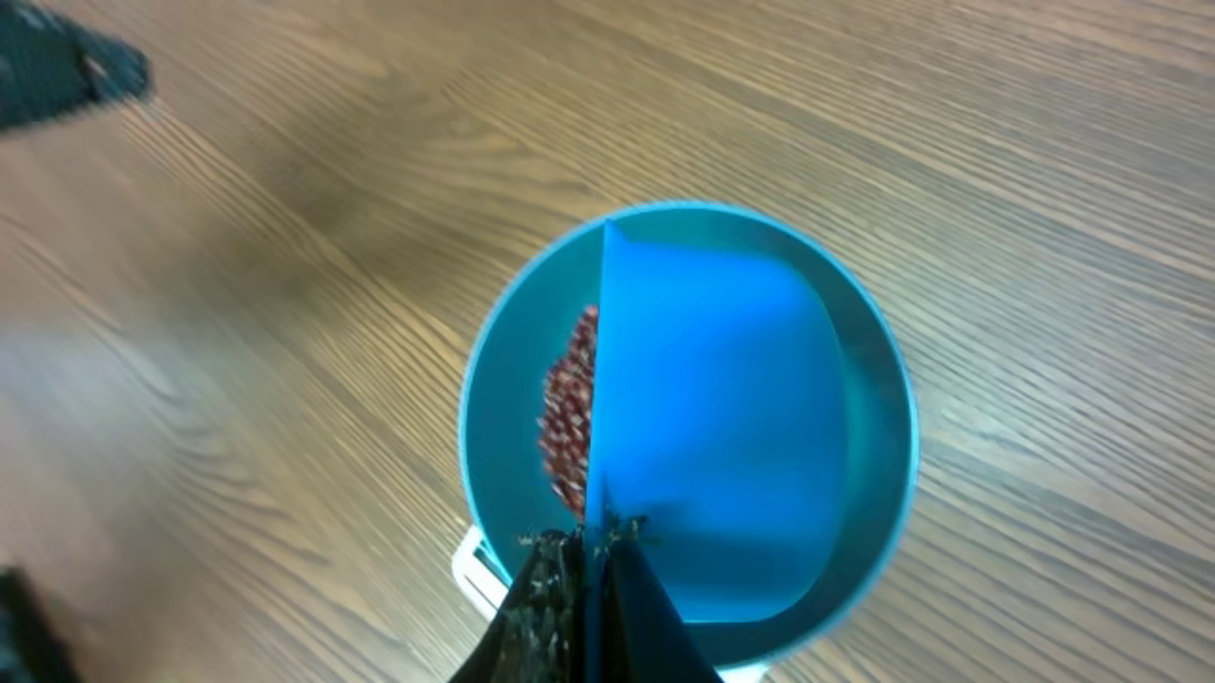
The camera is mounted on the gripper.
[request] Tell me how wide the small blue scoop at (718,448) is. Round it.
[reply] ~4 cm
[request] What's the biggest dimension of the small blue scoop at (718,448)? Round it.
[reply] ~7 cm
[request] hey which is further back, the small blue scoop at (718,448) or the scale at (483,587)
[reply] The scale
